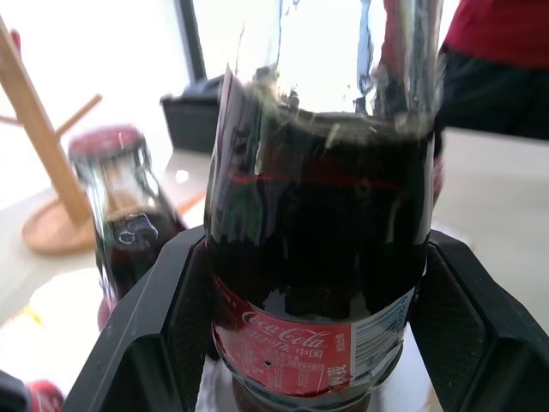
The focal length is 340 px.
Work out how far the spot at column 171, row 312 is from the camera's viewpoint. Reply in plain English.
Looks like 6.2cm.
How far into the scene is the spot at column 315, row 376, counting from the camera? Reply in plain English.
Somewhere near 7.1cm.
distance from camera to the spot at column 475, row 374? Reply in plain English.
It's 6.2cm away.
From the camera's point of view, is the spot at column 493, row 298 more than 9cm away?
no
